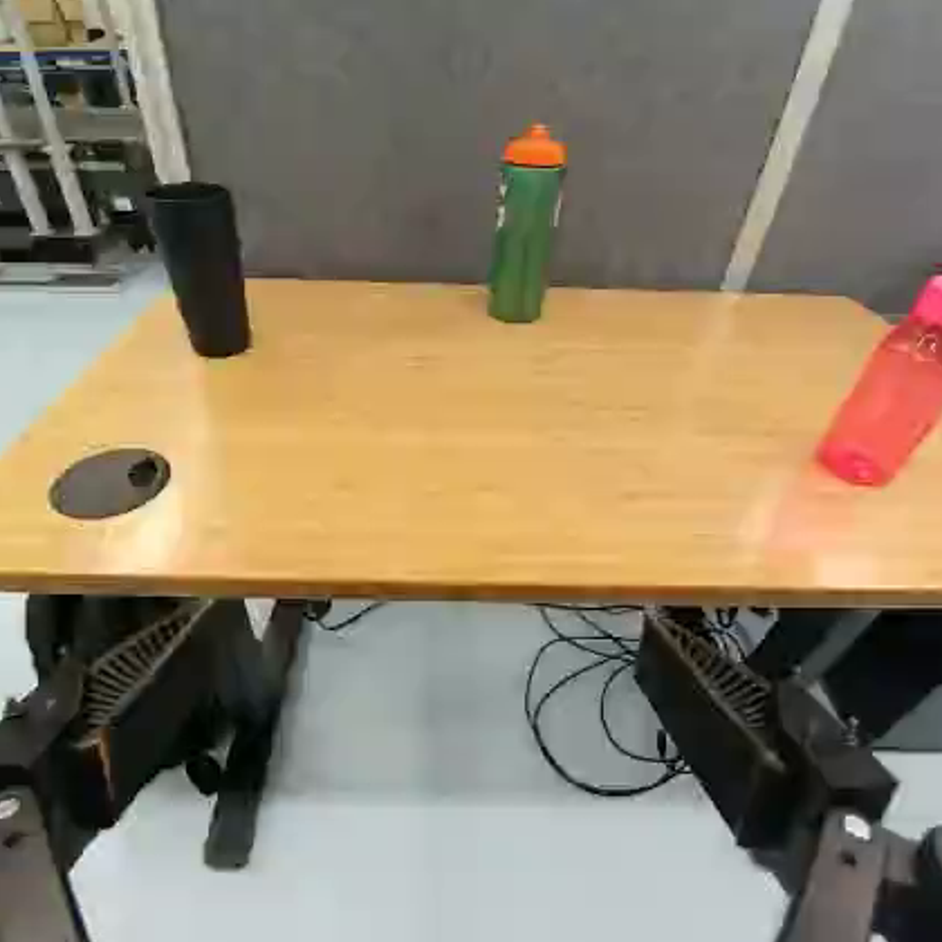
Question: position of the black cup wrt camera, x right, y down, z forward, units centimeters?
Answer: (-22.7, -23.1, 53.7)

